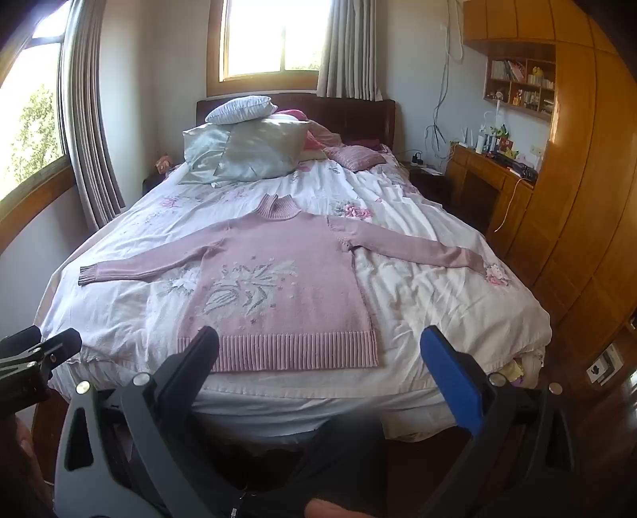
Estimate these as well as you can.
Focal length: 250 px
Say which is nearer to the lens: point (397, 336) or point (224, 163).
Point (397, 336)
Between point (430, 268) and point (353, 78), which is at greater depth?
Point (353, 78)
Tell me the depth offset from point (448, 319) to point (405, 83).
Approx. 125.8 cm
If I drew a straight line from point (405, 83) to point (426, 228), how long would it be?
Approx. 189.0 cm
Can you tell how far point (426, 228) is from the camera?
Approx. 82.6 cm
